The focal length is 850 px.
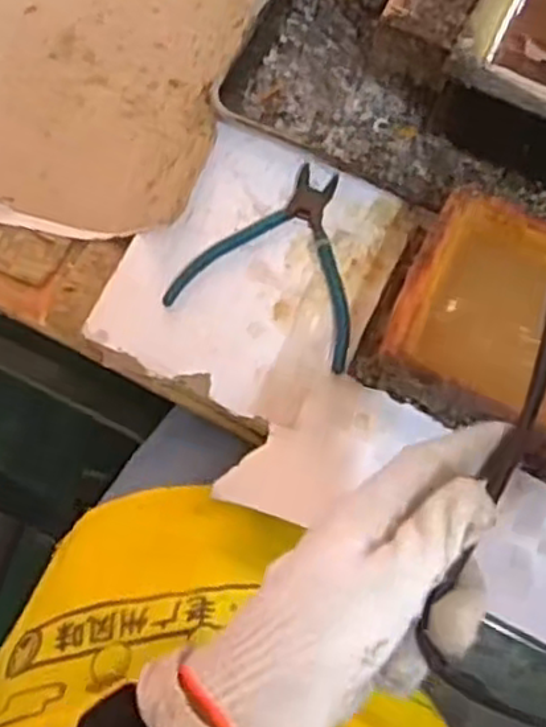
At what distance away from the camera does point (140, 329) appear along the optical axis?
56.8cm

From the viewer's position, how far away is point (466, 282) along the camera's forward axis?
1.847 feet

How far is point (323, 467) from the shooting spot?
0.54 m

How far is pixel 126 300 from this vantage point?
22.54 inches

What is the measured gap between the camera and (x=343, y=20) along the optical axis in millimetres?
650

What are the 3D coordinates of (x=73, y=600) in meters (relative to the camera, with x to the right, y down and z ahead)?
(-0.122, 0.144, 0.530)

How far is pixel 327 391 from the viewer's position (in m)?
0.56

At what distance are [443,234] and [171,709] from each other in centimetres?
33.2

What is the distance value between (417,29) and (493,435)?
326 millimetres

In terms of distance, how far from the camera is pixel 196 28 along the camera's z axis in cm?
67.0

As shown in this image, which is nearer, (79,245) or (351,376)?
(351,376)

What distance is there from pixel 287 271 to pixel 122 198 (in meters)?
0.14

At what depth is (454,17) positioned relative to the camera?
0.56 meters

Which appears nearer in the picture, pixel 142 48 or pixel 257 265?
pixel 257 265

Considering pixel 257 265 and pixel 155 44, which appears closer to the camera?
pixel 257 265

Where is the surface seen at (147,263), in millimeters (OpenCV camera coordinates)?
(-86, -69, 584)

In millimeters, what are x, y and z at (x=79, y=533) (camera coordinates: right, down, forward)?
(-126, 110, 563)

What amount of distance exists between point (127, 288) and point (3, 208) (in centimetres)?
13.1

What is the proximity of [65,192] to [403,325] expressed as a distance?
28.5 centimetres

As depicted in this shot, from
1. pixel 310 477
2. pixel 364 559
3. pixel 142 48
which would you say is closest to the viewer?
pixel 364 559

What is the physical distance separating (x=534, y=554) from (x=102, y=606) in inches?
10.53

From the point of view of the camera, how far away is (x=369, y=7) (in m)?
0.60

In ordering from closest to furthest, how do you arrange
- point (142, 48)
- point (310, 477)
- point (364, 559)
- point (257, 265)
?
1. point (364, 559)
2. point (310, 477)
3. point (257, 265)
4. point (142, 48)
